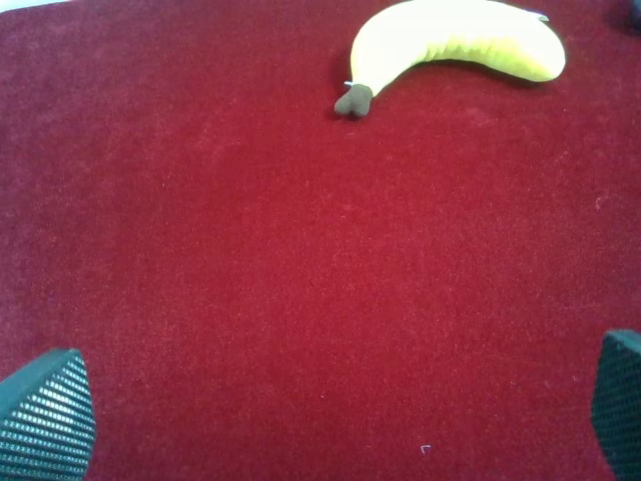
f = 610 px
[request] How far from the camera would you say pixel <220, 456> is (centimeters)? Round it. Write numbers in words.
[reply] Thirty-five centimetres.
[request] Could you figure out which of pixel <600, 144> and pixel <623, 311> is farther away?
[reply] Pixel <600, 144>.
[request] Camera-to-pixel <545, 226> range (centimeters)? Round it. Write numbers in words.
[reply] Forty-two centimetres.
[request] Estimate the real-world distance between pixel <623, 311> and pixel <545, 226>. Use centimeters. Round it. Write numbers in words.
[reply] Seven centimetres.
